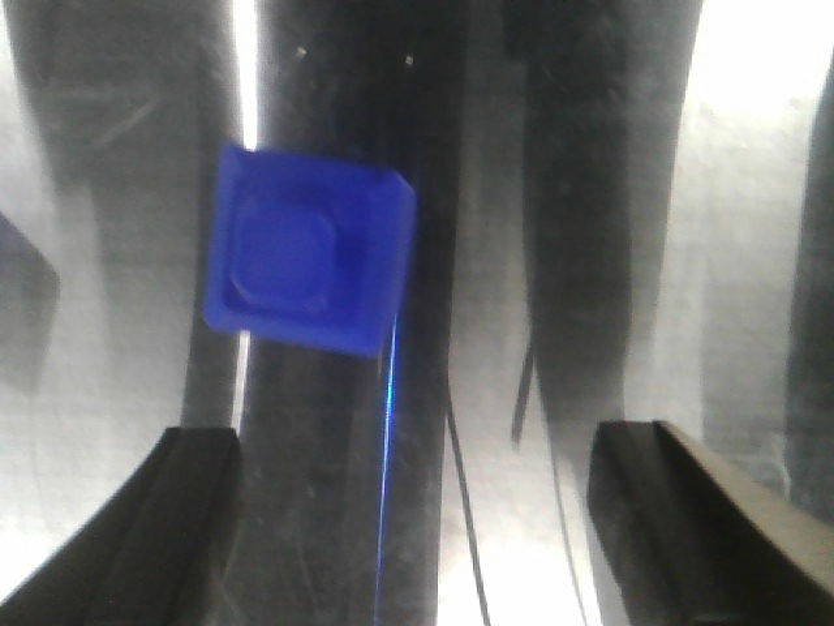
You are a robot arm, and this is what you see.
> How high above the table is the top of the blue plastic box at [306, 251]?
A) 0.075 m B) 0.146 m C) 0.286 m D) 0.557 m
A) 0.075 m
